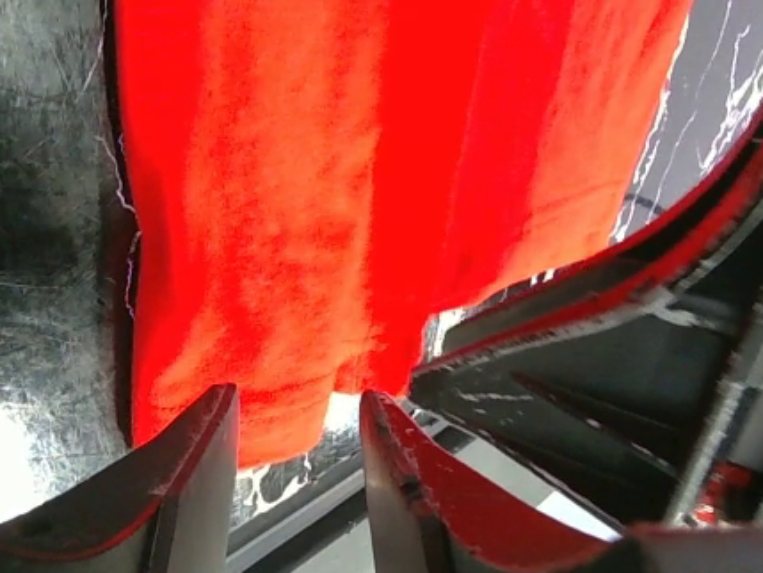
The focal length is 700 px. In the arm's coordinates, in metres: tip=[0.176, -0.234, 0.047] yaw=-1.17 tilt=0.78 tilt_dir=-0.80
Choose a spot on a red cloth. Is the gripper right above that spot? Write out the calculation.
Red cloth: at (388, 82)
Where the gripper would land: (218, 341)
Gap right in the image ~ 0.058 m
Gap up in the image ~ 0.050 m
Image right, in the arm's axes = (cos(yaw), sin(yaw)) = (cos(-1.17), sin(-1.17)) = (0.390, -0.921)
Image up, in the arm's axes = (-sin(yaw), cos(yaw)) = (0.921, 0.390)
Move = gap right * image right + gap up * image up = 0.058 * (0.390, -0.921) + 0.050 * (0.921, 0.390) = (0.069, -0.034) m
Target = tip + move = (0.176, -0.234) + (0.069, -0.034) = (0.245, -0.268) m
Distance to move = sqrt(0.069**2 + (-0.034)**2) = 0.077 m
Lined up (within 0.02 m)? 0.077 >= 0.02, so no
